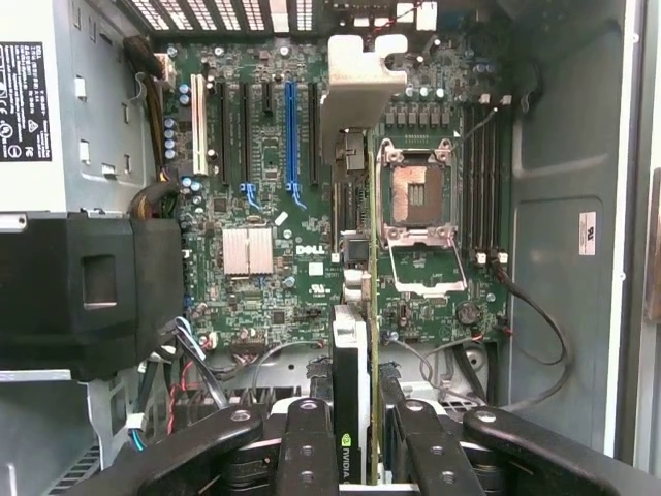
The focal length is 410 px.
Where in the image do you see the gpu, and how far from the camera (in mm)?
(348,372), 127 mm

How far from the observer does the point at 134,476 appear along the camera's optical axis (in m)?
0.076

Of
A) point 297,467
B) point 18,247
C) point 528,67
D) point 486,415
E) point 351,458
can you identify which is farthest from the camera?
point 528,67

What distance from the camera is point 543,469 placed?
3.36 inches

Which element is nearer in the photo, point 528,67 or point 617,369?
point 617,369

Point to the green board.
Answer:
(258, 299)

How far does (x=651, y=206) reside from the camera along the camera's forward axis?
0.237 metres

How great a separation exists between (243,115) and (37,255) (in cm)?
20.7

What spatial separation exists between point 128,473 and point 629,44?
308mm

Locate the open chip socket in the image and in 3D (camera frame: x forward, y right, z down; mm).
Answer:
(419, 196), at (381, 85, -53)

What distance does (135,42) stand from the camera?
0.295 m

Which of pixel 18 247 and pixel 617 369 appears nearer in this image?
pixel 18 247

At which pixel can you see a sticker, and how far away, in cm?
(20, 103), 22.2 cm

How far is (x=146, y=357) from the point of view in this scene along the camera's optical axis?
0.283m

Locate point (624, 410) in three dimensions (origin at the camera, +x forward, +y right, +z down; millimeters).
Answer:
(251, 184, 98)

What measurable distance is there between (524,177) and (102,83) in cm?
34.8

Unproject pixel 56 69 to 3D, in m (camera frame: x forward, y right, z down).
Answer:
(0.224, -0.152, -0.102)

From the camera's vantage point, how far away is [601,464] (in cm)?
8.1

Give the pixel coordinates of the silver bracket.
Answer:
(356, 89)

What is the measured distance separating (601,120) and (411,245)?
17.0 centimetres

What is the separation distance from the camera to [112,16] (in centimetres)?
28.8

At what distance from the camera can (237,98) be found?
0.367m
